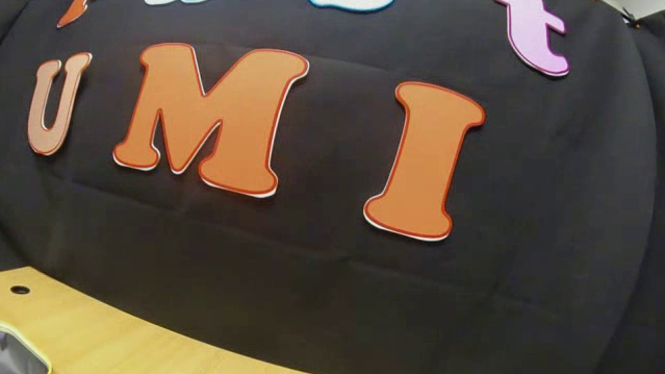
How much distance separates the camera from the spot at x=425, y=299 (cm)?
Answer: Depth: 57.2cm.
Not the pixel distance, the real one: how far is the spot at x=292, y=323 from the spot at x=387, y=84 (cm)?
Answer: Around 51.5cm, point to point.
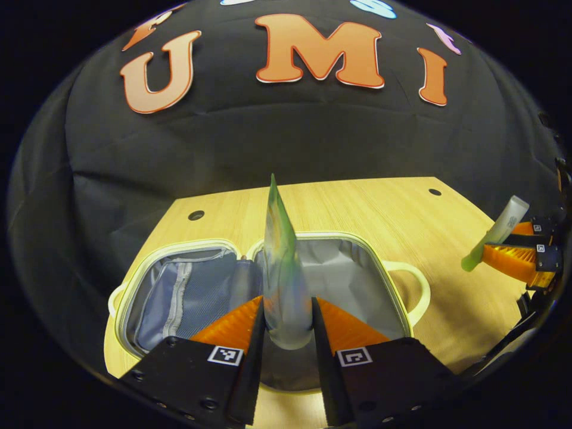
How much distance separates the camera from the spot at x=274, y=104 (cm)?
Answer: Depth: 44.3cm.
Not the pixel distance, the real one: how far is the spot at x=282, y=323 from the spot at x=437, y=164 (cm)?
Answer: Around 87.6cm, point to point.
